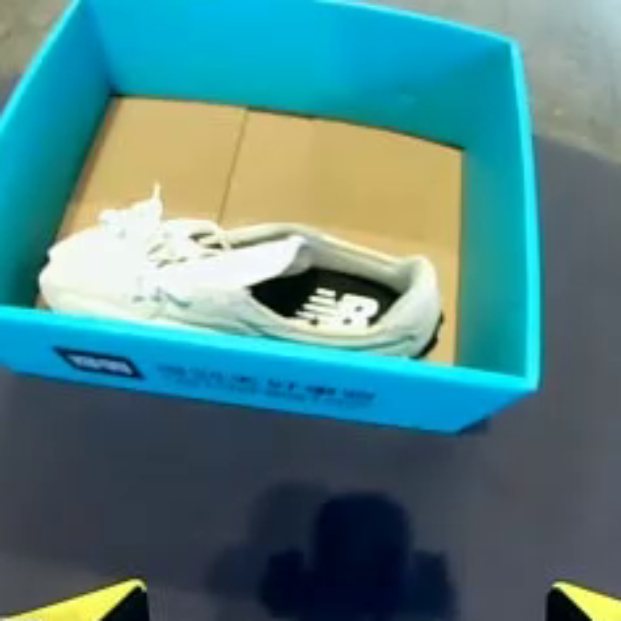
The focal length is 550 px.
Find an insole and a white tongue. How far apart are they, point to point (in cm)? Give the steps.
Insole: pixel (318, 297), depth: about 39.0 cm
White tongue: pixel (247, 265), depth: about 31.7 cm
Gap across the image: about 3.9 cm
Depth gap = 39.0 - 31.7 = 7.3 cm
Total distance = sqrt(gap across the image^2 + depth gap^2) = sqrt(3.9^2 + 7.3^2) = 8.3 cm
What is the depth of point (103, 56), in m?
0.402
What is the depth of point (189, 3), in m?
0.352
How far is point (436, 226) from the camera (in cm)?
47.0
